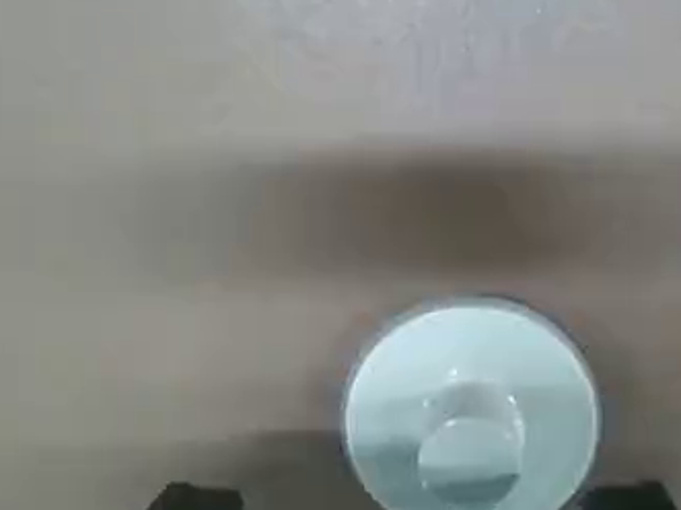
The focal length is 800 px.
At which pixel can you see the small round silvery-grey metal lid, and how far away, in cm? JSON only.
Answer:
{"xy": [472, 416], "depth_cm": 18.0}

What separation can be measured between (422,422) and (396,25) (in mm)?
91

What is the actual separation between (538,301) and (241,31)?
92mm

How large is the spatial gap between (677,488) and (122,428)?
0.459 ft

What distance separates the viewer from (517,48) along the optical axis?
17.5 cm

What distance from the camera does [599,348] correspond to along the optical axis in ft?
0.609

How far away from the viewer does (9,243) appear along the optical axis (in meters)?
0.204

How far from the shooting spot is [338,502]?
20.4 cm

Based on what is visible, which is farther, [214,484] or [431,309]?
[214,484]

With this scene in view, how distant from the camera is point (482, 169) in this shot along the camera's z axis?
0.596 feet

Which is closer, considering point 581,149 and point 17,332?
point 581,149

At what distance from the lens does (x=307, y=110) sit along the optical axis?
0.186 metres

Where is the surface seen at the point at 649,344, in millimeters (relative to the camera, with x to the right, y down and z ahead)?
(74, 22, 183)

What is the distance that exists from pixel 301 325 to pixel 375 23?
7.3cm

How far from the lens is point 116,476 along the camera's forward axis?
0.696ft

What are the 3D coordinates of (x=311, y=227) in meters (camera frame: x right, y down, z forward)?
(-0.006, -0.007, 0.191)

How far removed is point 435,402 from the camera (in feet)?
0.604
